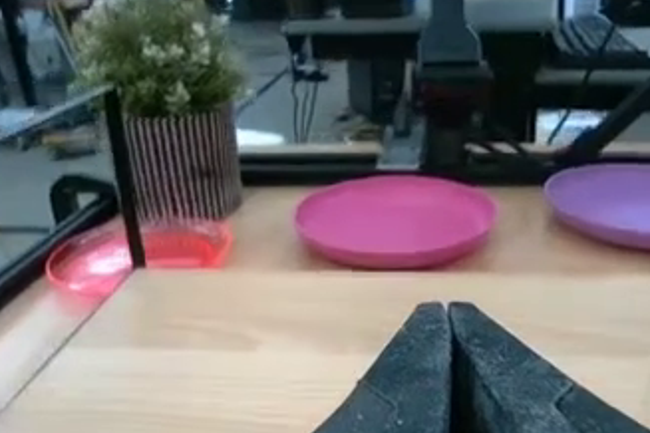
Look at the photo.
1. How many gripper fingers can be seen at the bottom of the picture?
Two gripper fingers can be seen.
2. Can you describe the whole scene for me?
A pale wooden table holds a see-through red dish, a pink plate and a purple plate, with a leafy plant in a striped pot at the back left. The dark tips of a gripper point in from the bottom edge. Behind the table are black frames, cables and other blurry equipment.
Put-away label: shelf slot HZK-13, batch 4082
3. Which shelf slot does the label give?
The label gives shelf slot HZK-13.
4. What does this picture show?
It shows a light wooden tabletop with colourful dishes and a potted plant on it, seen from just behind a dark gripper.
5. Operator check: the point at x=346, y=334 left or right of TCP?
left
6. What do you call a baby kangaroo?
A joey
